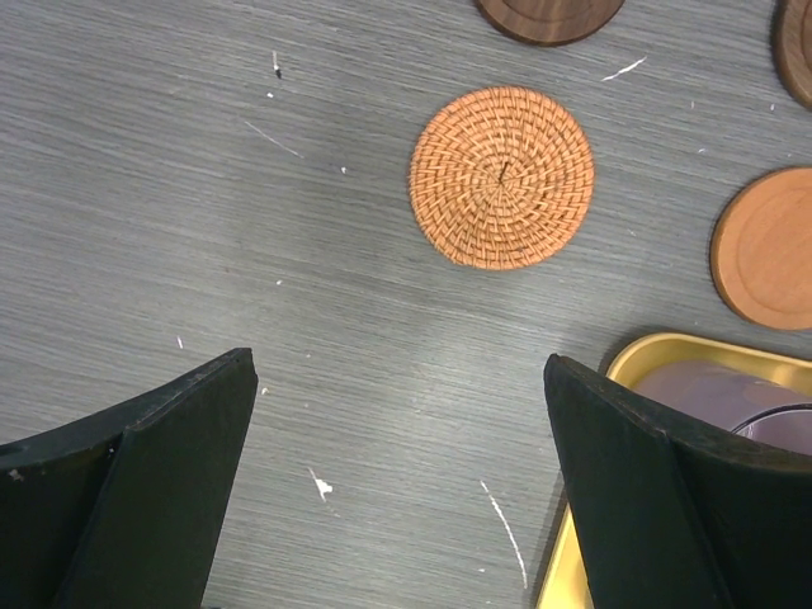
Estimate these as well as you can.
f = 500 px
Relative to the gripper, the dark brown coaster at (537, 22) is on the right.
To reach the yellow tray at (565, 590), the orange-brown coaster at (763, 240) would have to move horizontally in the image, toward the left.
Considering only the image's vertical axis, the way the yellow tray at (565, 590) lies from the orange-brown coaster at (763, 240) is down.
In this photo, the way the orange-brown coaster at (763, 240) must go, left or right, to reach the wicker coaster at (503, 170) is left.
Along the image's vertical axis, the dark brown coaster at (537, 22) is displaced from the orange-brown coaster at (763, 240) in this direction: up.
